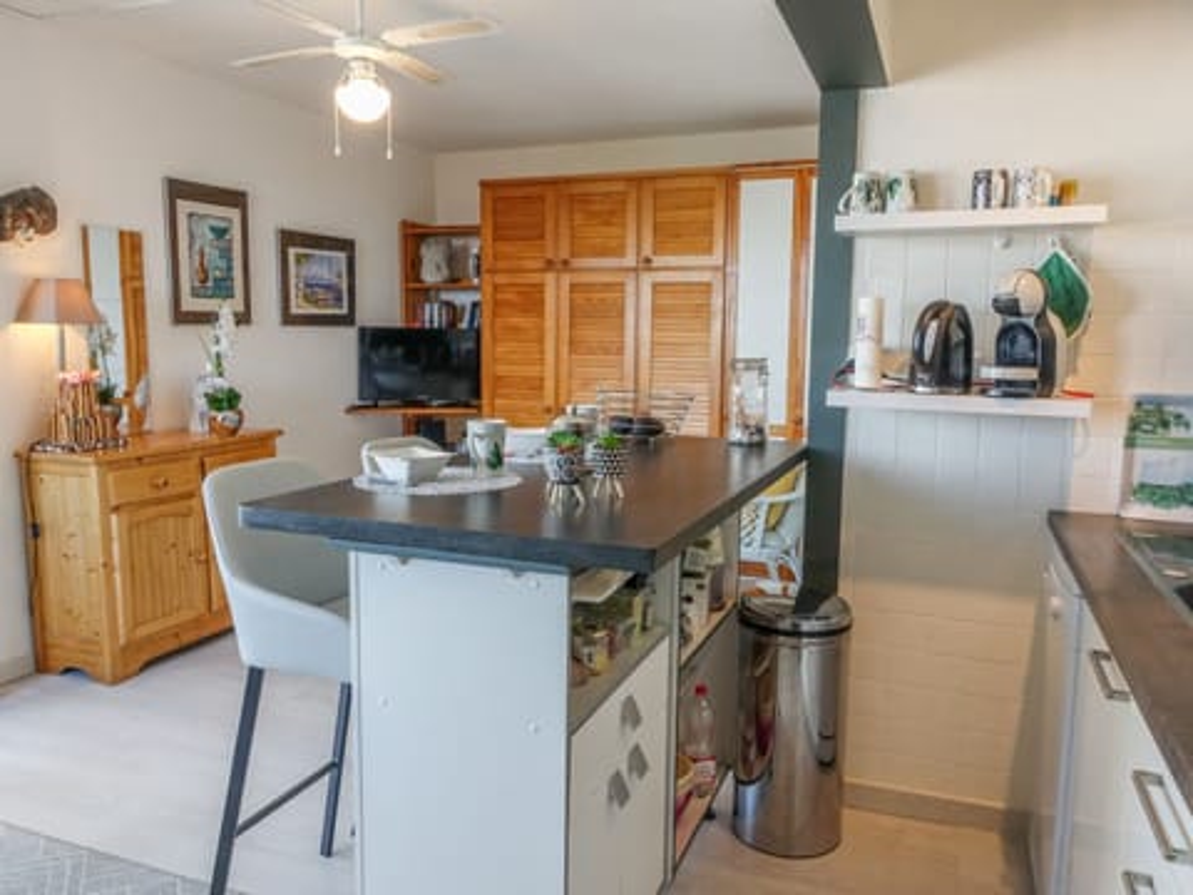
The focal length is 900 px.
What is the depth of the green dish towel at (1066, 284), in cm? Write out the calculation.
Opposite edges: (1047, 252), (1084, 328)
Physical size ≈ 20.3 cm
Apparent size = √((1084 - 1047)² + (328 - 252)²) = 85 px
Distance = focal length × physical size / apparent size = 900 × 20.3 / 85 = 214.9 cm
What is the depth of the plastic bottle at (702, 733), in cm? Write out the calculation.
Opposite edges: (697, 683), (703, 797)
Physical size ≈ 28.3 cm
Apparent size = √((703 - 697)² + (797 - 683)²) = 114 px
Distance = focal length × physical size / apparent size = 900 × 28.3 / 114 = 223.4 cm
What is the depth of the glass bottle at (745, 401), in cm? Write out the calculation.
Opposite edges: (750, 358), (747, 445)
Physical size ≈ 24.8 cm
Apparent size = √((750 - 747)² + (445 - 358)²) = 87 px
Distance = focal length × physical size / apparent size = 900 × 24.8 / 87 = 256.6 cm
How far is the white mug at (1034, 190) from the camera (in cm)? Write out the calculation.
Opposite edges: (1011, 187), (1054, 187)
Physical size ≈ 10.3 cm
Apparent size = 1054 - 1011 = 43 px
Distance = focal length × physical size / apparent size = 900 × 10.3 / 43 = 215.6 cm
